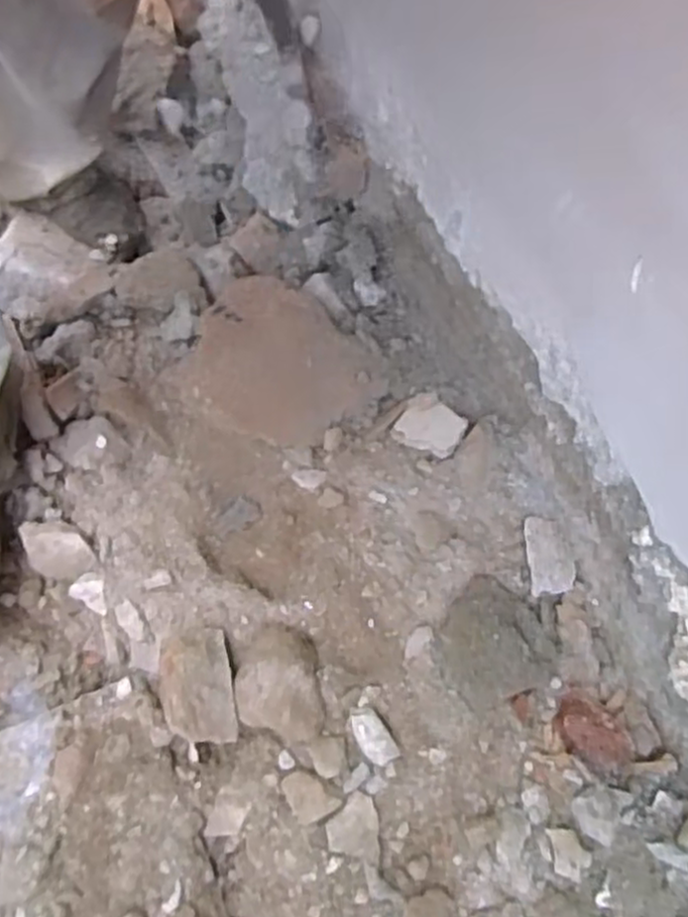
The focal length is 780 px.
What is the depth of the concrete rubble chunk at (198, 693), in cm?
62.2
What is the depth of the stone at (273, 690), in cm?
62.4
